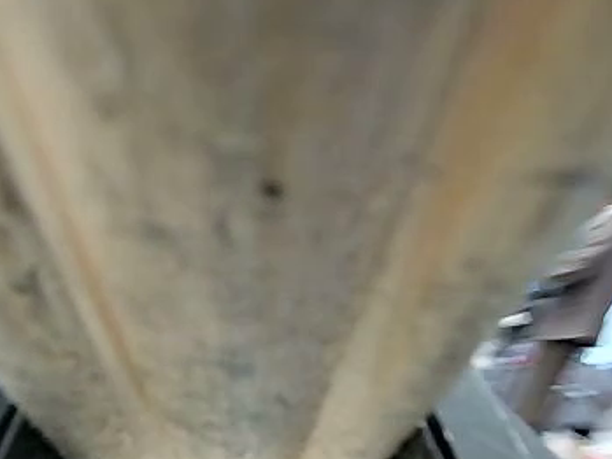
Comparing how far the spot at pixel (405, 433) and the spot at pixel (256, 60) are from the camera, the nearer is the spot at pixel (256, 60).
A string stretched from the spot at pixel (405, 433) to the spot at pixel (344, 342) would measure 0.8in.
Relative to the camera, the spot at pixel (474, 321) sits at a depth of 2.1in.
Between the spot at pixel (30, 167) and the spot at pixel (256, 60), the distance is 0.7in.
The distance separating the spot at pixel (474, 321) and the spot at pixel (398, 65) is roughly 1.1in.
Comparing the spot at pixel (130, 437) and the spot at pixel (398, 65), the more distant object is the spot at pixel (130, 437).
